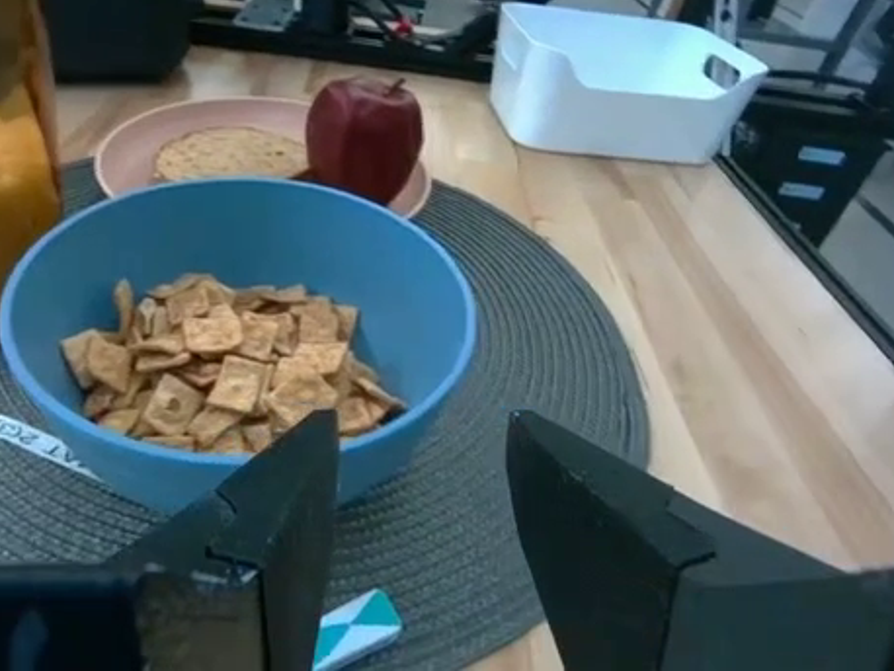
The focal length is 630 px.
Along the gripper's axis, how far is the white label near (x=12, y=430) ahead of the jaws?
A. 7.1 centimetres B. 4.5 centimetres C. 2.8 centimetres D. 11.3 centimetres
D. 11.3 centimetres
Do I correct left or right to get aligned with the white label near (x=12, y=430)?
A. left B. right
A. left
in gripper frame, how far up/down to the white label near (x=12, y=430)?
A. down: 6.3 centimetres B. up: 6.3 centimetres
A. down: 6.3 centimetres
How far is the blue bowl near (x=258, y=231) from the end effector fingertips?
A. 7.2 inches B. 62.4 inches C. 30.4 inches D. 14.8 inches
A. 7.2 inches
